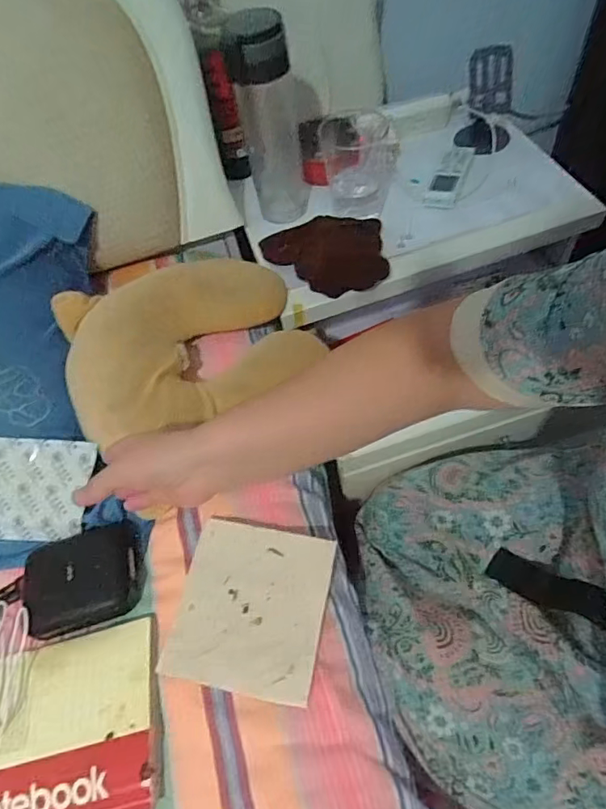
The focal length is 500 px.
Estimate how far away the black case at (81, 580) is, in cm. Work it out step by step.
Endpoints: (21, 599), (140, 562)
Actual span ≈ 11.5 cm
Span in the image = √((140 − 21)² + (599 − 562)²) = 125 px
Depth = focal length × actual span ÷ span in the image = 500 × 11.5 ÷ 125 = 46.0 cm
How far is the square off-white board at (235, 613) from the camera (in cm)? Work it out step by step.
Endpoints: (266, 526), (231, 693)
Actual span ≈ 15.4 cm
Span in the image = √((266 − 231)² + (693 − 526)²) = 171 px
Depth = focal length × actual span ÷ span in the image = 500 × 15.4 ÷ 171 = 45.0 cm
